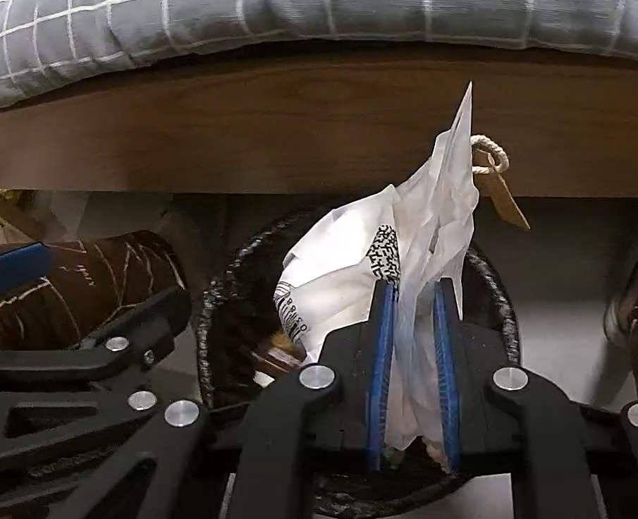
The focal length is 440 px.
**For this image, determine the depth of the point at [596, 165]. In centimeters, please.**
28.3 centimeters.

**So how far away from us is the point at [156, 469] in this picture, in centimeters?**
6.2 centimeters.

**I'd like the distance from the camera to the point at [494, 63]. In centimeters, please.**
21.4 centimeters.

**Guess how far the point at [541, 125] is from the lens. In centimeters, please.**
25.7 centimeters.

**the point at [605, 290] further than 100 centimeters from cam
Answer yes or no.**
No.

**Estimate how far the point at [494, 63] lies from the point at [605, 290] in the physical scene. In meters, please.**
0.449 meters.

